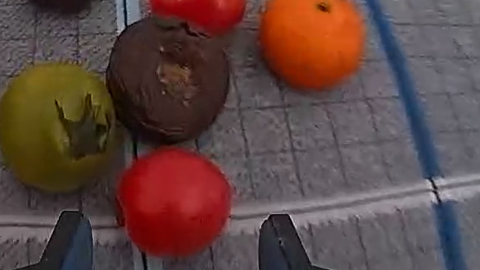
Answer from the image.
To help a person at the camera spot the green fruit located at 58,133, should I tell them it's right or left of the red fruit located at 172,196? left
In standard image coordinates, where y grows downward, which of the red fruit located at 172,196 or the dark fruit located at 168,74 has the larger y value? the red fruit
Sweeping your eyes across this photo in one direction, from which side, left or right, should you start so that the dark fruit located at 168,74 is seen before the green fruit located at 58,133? right
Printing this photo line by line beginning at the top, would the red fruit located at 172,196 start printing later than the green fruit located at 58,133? yes
